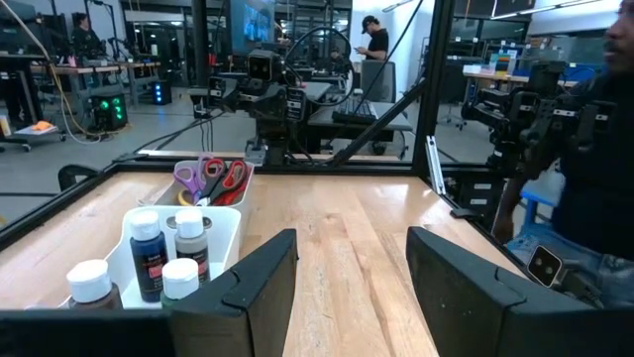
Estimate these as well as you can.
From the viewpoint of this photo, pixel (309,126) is 109 centimetres away.
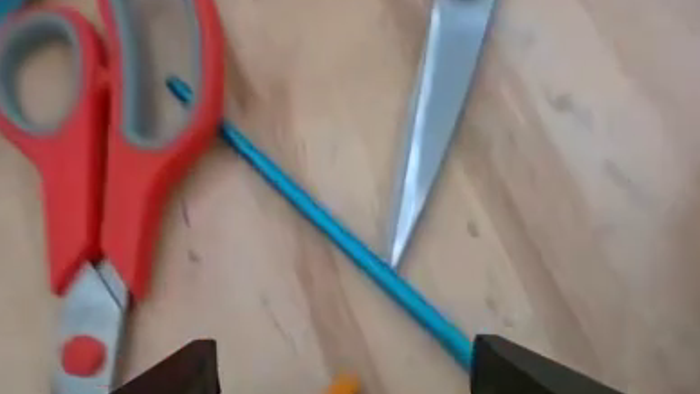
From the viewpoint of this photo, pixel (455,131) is 15 centimetres away.
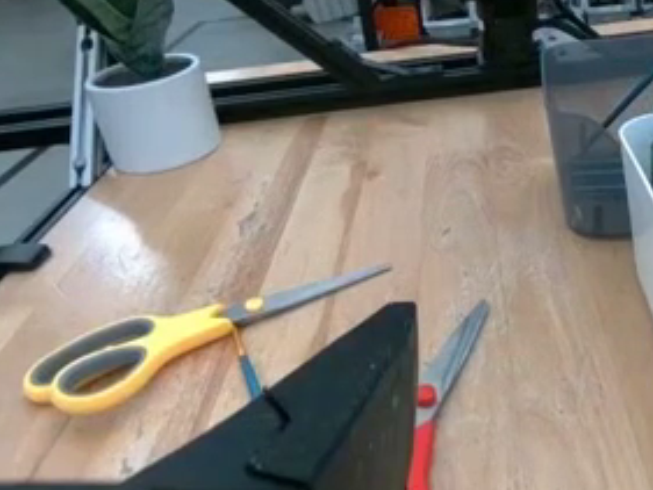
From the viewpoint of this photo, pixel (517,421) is 32 centimetres away.
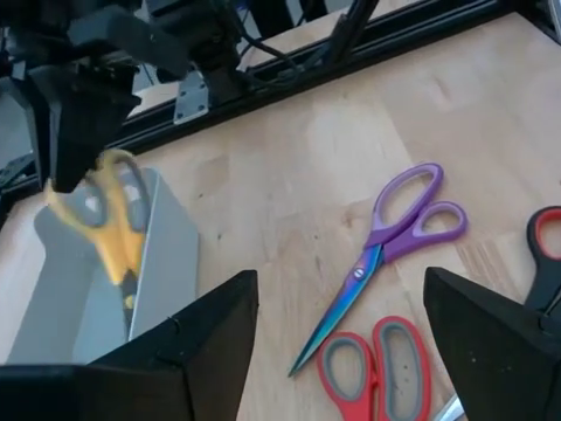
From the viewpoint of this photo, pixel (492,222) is 28 centimetres away.
